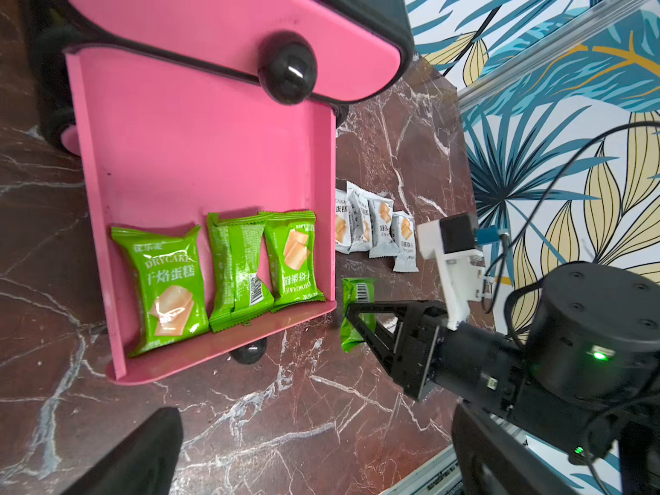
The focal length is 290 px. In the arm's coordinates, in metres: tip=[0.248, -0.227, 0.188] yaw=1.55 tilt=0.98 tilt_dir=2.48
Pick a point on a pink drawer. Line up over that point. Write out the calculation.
Pink drawer: at (196, 168)
Spot straight below the gripper: (166, 371)
Offset right in the image ≈ -0.014 m (measured parallel to the ground, though from here the point appears right of the landing spot)
Offset up in the image ≈ 0.130 m
Image right, in the arm's axes = (cos(yaw), sin(yaw)) = (cos(1.55), sin(1.55)) = (0.021, 1.000)
Image up, in the arm's axes = (-sin(yaw), cos(yaw)) = (-1.000, 0.021)
Move = offset right × image right + offset up × image up = -0.014 × (0.021, 1.000) + 0.130 × (-1.000, 0.021) = (-0.130, -0.011) m
New position = tip + move = (0.248, -0.227) + (-0.130, -0.011) = (0.118, -0.238) m
Distance to move = √((-0.130)² + (-0.011)²) = 0.130 m
Lined up before moving (within 0.02 m)? 0.130 ≥ 0.02, so no
